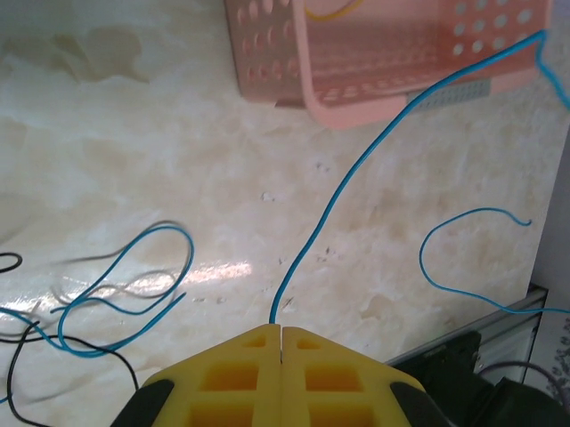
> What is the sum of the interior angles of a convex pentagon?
The interior angles of a convex pentagon sum to 540 degrees.
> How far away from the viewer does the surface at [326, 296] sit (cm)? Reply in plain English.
The depth is 30.8 centimeters.
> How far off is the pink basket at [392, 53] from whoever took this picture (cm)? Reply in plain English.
Roughly 27.6 centimeters from the viewpoint.
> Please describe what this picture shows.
Yellow gripper jaws are positioned at the end of a blue strand on a glossy, marbled light surface, with other blue and black strands and a pink perforated basket nearby.
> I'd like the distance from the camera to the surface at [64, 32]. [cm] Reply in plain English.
I'd estimate 16.7 centimeters.
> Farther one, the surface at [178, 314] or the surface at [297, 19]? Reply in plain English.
The more distant is the surface at [178, 314].
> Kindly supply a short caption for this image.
Gripper over scattered blue and black strands
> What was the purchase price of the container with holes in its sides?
The photo cannot reveal what the container cost.
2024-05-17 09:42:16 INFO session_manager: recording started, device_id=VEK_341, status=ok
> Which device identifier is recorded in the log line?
VEK_341
